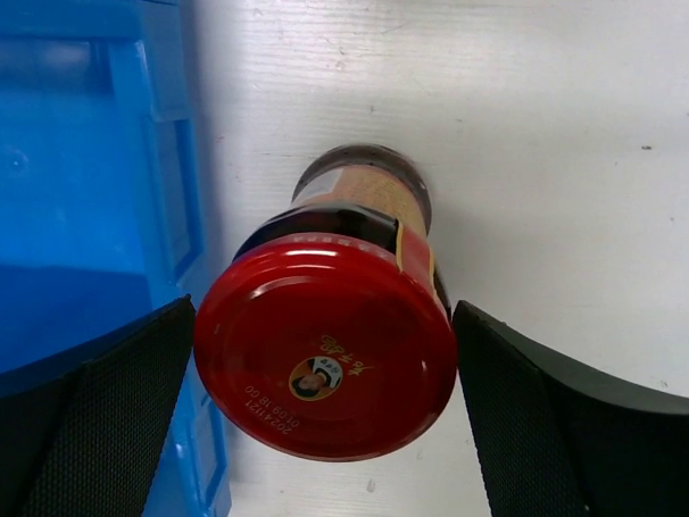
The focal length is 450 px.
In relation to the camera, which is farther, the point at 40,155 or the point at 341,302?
the point at 40,155

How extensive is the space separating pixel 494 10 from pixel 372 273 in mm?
154

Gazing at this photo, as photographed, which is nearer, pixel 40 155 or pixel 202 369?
pixel 202 369

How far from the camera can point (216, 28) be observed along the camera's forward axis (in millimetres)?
203

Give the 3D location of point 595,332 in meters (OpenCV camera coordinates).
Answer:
(0.138, 0.041, 0.244)

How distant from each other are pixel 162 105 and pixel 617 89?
0.194m

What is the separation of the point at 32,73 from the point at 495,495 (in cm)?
26.7

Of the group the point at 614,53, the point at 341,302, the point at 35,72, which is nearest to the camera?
the point at 341,302

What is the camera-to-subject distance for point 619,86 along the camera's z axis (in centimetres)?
19.4

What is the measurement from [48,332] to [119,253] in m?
0.059

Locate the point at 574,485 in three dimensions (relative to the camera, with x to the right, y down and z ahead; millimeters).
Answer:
(37, 36, 71)

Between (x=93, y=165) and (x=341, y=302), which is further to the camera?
(x=93, y=165)

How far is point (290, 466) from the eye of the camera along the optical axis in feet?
1.038

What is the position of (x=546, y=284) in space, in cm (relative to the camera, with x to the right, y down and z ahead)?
(10.7, 1.4, 23.6)

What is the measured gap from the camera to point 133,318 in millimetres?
227

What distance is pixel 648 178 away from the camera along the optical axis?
208 millimetres

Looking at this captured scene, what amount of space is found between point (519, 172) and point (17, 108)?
0.840ft

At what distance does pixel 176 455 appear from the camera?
244 millimetres

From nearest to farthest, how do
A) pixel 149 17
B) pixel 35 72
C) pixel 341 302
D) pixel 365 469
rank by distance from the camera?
pixel 341 302
pixel 149 17
pixel 35 72
pixel 365 469

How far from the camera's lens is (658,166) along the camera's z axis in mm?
205

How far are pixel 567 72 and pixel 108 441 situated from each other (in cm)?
21.6

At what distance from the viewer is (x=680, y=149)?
20.1 cm

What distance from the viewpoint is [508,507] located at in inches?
3.85
